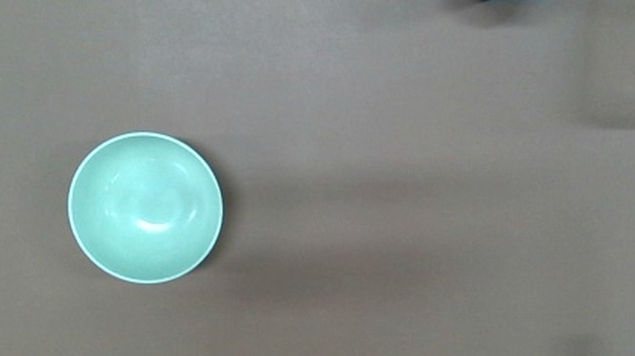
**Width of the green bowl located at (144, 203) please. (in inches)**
5.3

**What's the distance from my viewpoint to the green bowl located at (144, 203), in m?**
0.550

